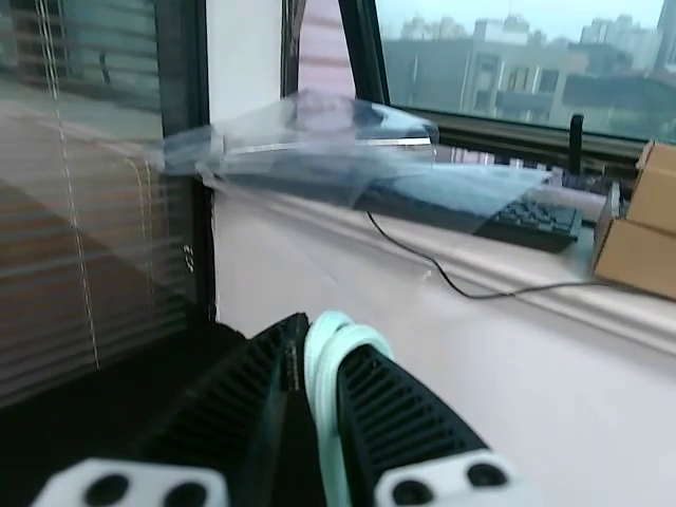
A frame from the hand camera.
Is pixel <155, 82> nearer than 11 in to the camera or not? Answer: no
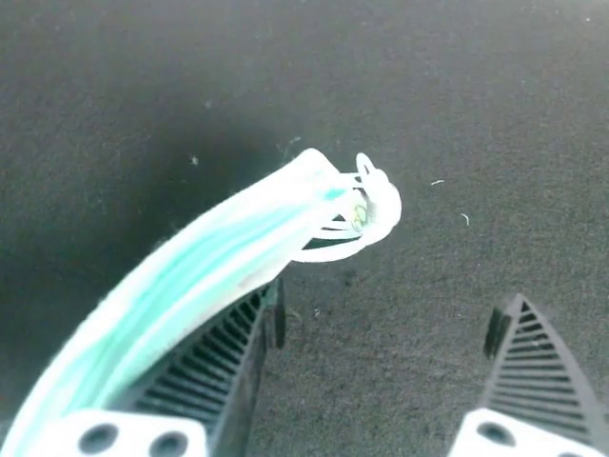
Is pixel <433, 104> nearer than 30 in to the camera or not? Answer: yes
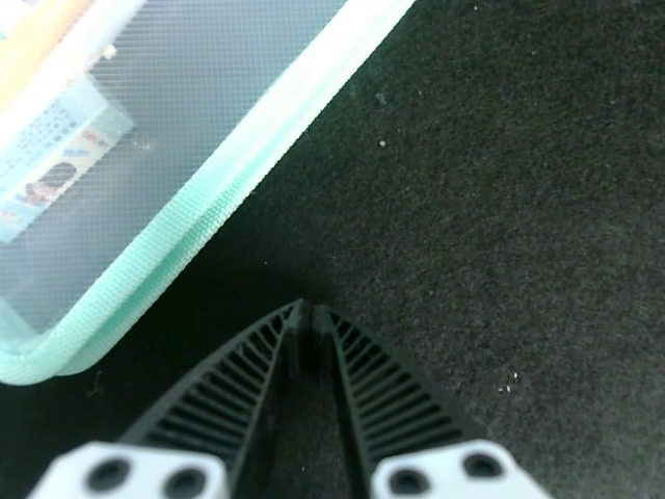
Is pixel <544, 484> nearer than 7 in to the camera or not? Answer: yes
